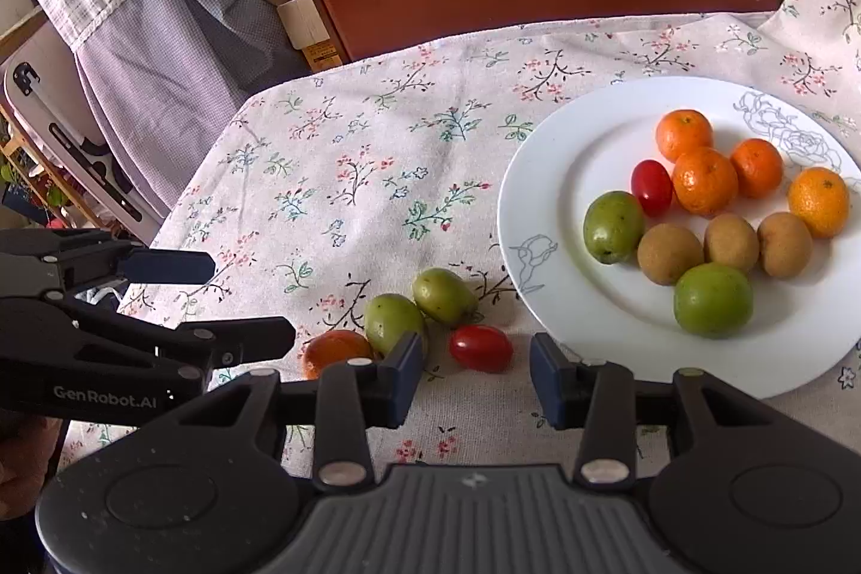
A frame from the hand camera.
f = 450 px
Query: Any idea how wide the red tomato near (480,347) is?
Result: 1.9 centimetres
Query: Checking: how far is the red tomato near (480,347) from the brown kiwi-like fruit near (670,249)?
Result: 8.7 centimetres
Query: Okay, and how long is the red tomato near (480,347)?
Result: 2.7 centimetres
